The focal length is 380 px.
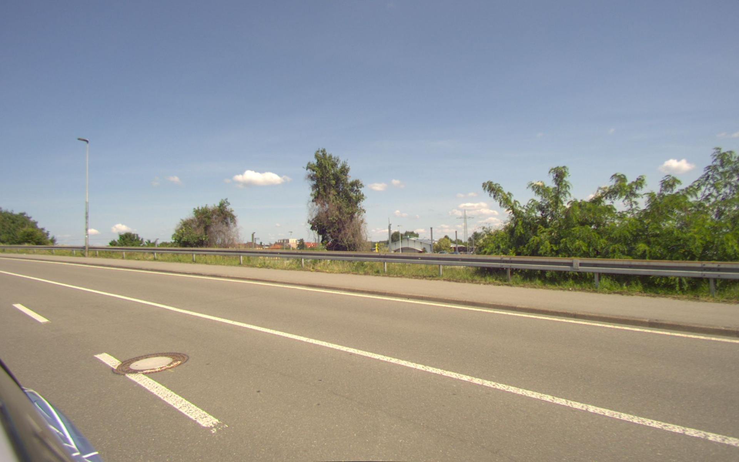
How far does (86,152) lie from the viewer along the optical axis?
88.3ft

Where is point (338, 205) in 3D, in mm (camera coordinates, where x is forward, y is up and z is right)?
(17420, 1060, -1139)

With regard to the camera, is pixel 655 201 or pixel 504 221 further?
pixel 504 221

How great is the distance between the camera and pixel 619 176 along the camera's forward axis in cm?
1120

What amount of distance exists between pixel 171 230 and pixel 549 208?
23.6 metres

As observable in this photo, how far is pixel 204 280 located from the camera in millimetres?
13297

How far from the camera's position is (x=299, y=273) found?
14.0m

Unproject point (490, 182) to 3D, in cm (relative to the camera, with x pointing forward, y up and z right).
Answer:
(1083, 129, 357)

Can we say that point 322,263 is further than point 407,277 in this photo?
Yes

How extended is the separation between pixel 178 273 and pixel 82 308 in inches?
277

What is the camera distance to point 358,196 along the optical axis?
1743cm

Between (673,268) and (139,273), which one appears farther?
(139,273)

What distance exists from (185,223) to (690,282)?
83.7 feet

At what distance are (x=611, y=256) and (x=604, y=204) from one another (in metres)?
1.53

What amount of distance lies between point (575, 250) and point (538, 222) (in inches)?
57.3

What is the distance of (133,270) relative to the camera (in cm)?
1743

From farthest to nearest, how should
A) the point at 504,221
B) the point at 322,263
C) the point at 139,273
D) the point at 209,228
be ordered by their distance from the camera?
the point at 209,228 → the point at 139,273 → the point at 322,263 → the point at 504,221

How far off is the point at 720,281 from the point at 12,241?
59.4 metres

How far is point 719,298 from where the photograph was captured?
722 cm

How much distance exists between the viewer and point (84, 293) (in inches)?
407

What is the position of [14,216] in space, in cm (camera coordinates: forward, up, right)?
(4956, 168, -4511)

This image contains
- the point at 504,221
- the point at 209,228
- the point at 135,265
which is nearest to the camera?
the point at 504,221

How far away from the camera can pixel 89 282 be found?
13.0m
